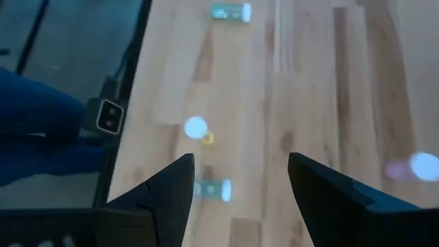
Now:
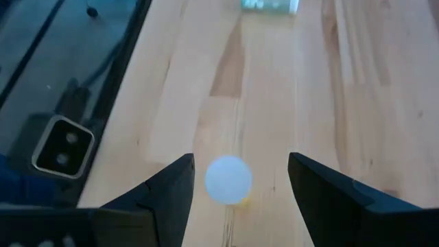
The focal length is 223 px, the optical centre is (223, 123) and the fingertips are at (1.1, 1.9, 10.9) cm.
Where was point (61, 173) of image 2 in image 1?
[110, 131]
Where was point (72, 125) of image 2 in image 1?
[112, 104]
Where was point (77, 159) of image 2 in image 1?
[116, 123]
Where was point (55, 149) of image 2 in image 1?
[105, 118]
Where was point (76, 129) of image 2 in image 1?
[114, 106]
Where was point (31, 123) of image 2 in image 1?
[91, 103]
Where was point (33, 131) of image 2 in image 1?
[93, 108]
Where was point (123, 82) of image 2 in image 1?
[136, 73]
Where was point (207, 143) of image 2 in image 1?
[191, 111]
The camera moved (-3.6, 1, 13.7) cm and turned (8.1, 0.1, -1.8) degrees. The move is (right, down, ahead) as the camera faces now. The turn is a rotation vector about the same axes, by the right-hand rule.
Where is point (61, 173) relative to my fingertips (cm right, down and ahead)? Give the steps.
Match in image 1: (110, 131)
Lens distortion: small
With the camera's turn undone = (110, 131) rotated by (-8.1, -0.1, 1.8) degrees = (107, 159)
Parallax in x = 107 - 61 = 46 px
Pixels from centre = 107 - 223 = -116 px
Depth = (focal length * move right - pixels from centre * move ahead) / parallax = (223 * (-3.6) - (-116) * 13.7) / 46 = (-802.8 - (-1589.2)) / 46 = 786.4 / 46 = 17.1 cm
Right of the camera ≈ -12.7 cm
Down from the camera ≈ 3.8 cm
Offset = (right, down, depth) - fingertips = (-12.7, 3.8, 17.1) - (1.1, 1.9, 10.9) = (-13.8, 1.9, 6.2) cm
Is that point where the fingertips would close? no
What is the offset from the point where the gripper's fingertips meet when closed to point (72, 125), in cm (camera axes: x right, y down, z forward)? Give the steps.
Match in image 1: (112, 104)
Lens distortion: small
With the camera's turn undone = (112, 104) rotated by (-8.1, -0.1, 1.8) degrees = (112, 132)
Parallax in x = 112 - 72 = 40 px
Pixels from centre = 112 - 223 = -111 px
Depth = (focal length * move right - pixels from centre * move ahead) / parallax = (223 * (-3.6) - (-111) * 13.7) / 40 = (-802.8 - (-1520.7)) / 40 = 717.9 / 40 = 17.9 cm
Right of the camera ≈ -12.3 cm
Down from the camera ≈ 0.2 cm
Offset = (right, down, depth) - fingertips = (-12.3, 0.2, 17.9) - (1.1, 1.9, 10.9) = (-13.4, -1.7, 7.0) cm
Is that point where the fingertips would close? no
